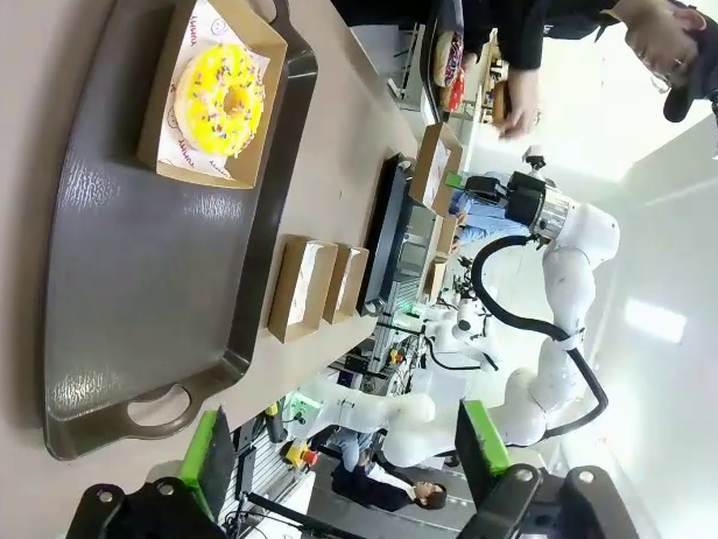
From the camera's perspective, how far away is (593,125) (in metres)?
3.703

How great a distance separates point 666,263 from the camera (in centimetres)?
244.4

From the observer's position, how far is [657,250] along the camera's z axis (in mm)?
2607

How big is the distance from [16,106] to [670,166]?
3636 millimetres

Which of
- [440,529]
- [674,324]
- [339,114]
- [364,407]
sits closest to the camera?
[339,114]

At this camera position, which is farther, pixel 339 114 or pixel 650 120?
pixel 650 120

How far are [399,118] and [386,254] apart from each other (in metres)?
0.370

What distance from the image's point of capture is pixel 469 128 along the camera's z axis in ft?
12.331

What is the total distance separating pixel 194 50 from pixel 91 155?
0.117 meters

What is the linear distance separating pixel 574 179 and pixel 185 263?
427.4cm

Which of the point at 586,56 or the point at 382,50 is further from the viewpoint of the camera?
the point at 586,56

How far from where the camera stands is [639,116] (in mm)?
3392

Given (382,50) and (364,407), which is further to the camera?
(382,50)

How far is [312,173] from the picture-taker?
1.913 feet

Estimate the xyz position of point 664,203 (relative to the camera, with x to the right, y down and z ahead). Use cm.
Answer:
(233.9, -51.3, 260.8)

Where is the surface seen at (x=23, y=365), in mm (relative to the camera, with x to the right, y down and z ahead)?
(-221, 62, 210)

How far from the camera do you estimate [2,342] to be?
0.629 ft

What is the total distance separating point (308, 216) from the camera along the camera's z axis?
0.608 meters

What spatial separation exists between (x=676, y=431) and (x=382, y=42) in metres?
3.515

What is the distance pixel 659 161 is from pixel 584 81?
145.7cm

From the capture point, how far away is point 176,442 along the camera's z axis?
1.320 ft

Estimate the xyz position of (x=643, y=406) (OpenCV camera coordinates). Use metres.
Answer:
(1.865, 0.886, 2.215)

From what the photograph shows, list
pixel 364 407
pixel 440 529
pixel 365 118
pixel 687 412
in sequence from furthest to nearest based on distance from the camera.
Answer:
pixel 440 529 > pixel 687 412 > pixel 364 407 > pixel 365 118
